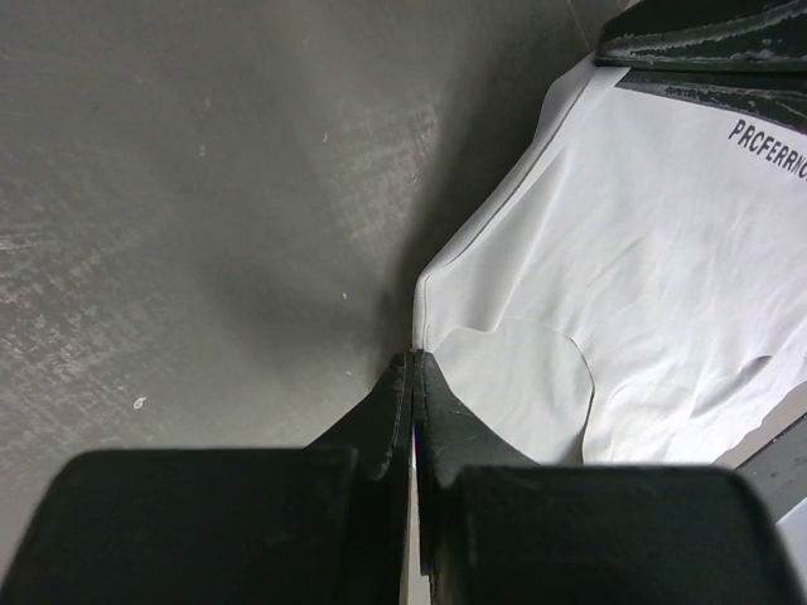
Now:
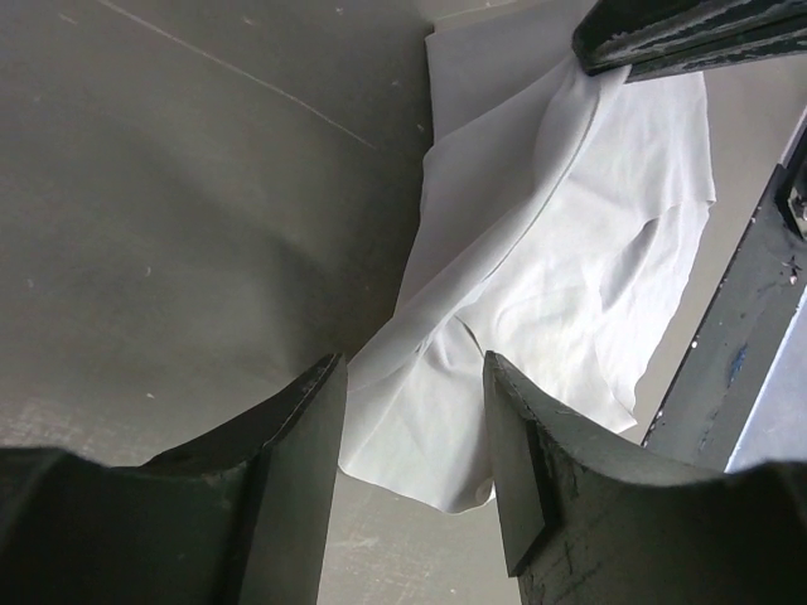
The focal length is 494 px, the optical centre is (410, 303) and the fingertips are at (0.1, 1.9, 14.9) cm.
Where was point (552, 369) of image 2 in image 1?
[628, 451]
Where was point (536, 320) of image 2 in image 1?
[641, 403]
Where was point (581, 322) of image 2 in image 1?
[672, 420]
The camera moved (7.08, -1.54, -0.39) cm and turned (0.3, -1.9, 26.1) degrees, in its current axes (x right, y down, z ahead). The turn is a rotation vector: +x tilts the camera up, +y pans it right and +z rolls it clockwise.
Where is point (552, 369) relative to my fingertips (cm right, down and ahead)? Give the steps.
Match in image 1: (628, 451)
Lens distortion: small
Without the rotation = (628, 451) rotated by (-0.3, 1.9, -26.1) degrees = (692, 339)
Disparity in x = 692 - 552 = 140 px
Pixels from centre = 692 - 410 = 282 px
Depth = (focal length × move right - pixels from centre × move ahead) / disparity = (494 × 7.08 - 282 × (-0.39)) / 140 = (3497.52 - (-109.98)) / 140 = 3607.5 / 140 = 25.8 cm
Right of the camera = (x - centre x) × depth / focal length = (552 - 410) × 25.8 / 494 = 7.4 cm
Down from the camera = (y - centre y) × depth / focal length = (369 - 303) × 25.8 / 494 = 3.4 cm
Offset = (right, down, depth) - fingertips = (7.4, 3.4, 25.8) - (0.1, 1.9, 14.9) = (7.3, 1.5, 10.9) cm
Would closing now pinch that exact spot? no
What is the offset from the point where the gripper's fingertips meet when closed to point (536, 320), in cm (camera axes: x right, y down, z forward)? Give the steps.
Match in image 1: (641, 403)
Lens distortion: small
Without the rotation = (641, 403) rotated by (-0.3, 1.9, -26.1) degrees = (682, 290)
Disparity in x = 682 - 536 = 146 px
Pixels from centre = 682 - 410 = 272 px
Depth = (focal length × move right - pixels from centre × move ahead) / disparity = (494 × 7.08 - 272 × (-0.39)) / 146 = (3497.52 - (-106.08)) / 146 = 3603.6 / 146 = 24.7 cm
Right of the camera = (x - centre x) × depth / focal length = (536 - 410) × 24.7 / 494 = 6.3 cm
Down from the camera = (y - centre y) × depth / focal length = (320 - 303) × 24.7 / 494 = 0.8 cm
Offset = (right, down, depth) - fingertips = (6.3, 0.8, 24.7) - (0.1, 1.9, 14.9) = (6.2, -1.1, 9.8) cm
Would closing now pinch that exact spot? no
